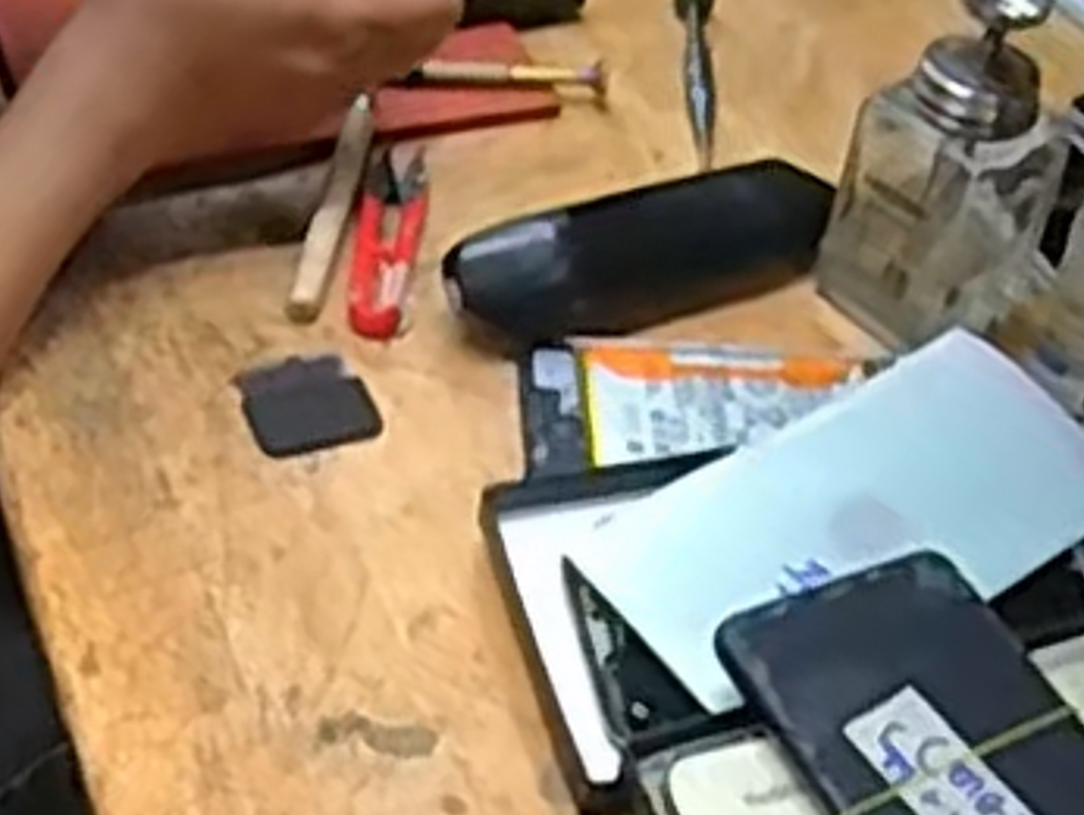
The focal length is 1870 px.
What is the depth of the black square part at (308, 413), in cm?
59.8
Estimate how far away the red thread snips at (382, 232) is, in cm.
65.1
